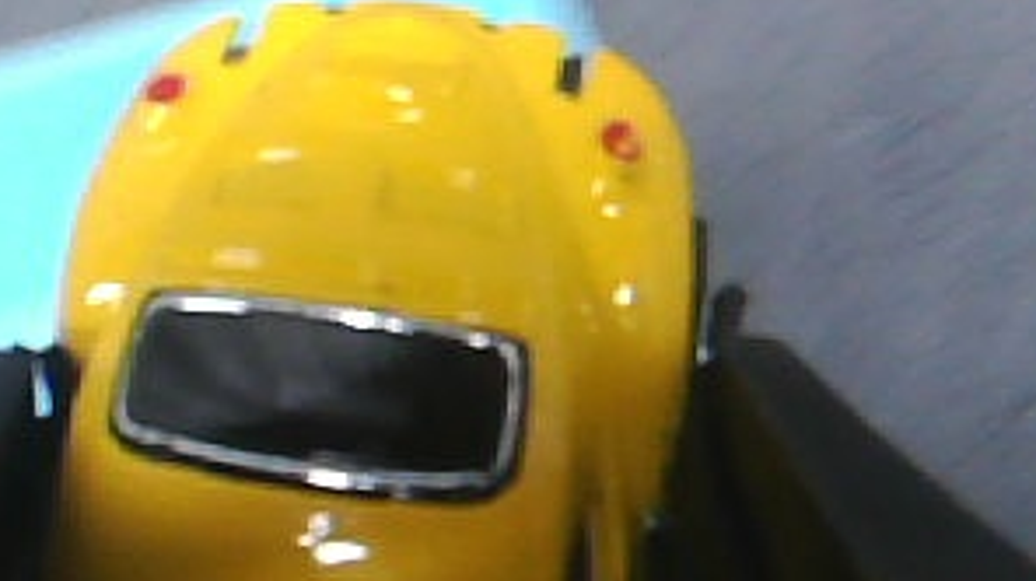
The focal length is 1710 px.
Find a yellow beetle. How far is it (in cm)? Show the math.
Position in the image: (383, 278)
Edges: (66, 478), (649, 516)
Apparent size = sqrt((649 - 66)^2 + (516 - 478)^2) = 584 px
Real size ≈ 3.9 cm
Distance = focal length * real size / apparent size = 1710 * 3.9 / 584 = 11.4 cm
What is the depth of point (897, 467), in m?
0.10
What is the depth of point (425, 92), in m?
0.12
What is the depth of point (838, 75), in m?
0.39
